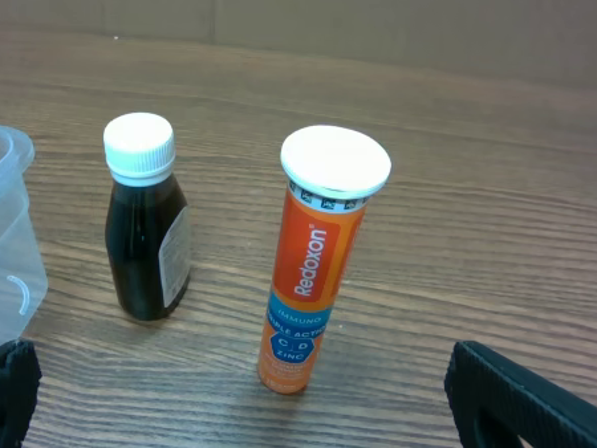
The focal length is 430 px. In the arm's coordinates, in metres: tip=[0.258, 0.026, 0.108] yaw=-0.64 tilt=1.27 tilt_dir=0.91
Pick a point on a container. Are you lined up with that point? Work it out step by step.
Container: at (336, 162)
Spot straight below the gripper: below the picture
Offset right in the picture ≈ 0.030 m
Offset up in the picture ≈ 0.061 m
Picture right, in the arm's axes = (cos(yaw), sin(yaw)) = (cos(-0.64), sin(-0.64)) = (0.802, -0.597)
Picture up, in the arm's axes = (-sin(yaw), cos(yaw)) = (0.597, 0.802)
Move = offset right · picture right + offset up · picture up = 0.030 · (0.802, -0.597) + 0.061 · (0.597, 0.802) = (0.060, 0.031) m
Goal = tip + move = (0.258, 0.026) + (0.060, 0.031) = (0.318, 0.057) m
Length of the move = √(0.060² + 0.031²) = 0.068 m
Lined up (within 0.02 m)? 0.068 ≥ 0.02, so no
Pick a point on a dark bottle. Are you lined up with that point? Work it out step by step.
Dark bottle: at (147, 228)
Spot straight below the gripper: below the picture
Offset right in the picture ≈ -0.038 m
Offset up in the picture ≈ 0.095 m
Picture right, in the arm's axes = (cos(yaw), sin(yaw)) = (cos(-0.64), sin(-0.64)) = (0.802, -0.597)
Picture up, in the arm's axes = (-sin(yaw), cos(yaw)) = (0.597, 0.802)
Move = offset right · picture right + offset up · picture up = -0.038 · (0.802, -0.597) + 0.095 · (0.597, 0.802) = (0.026, 0.099) m
Goal = tip + move = (0.258, 0.026) + (0.026, 0.099) = (0.284, 0.125) m
Length of the move = √(0.026² + 0.099²) = 0.102 m
Lined up (within 0.02 m)? 0.102 ≥ 0.02, so no
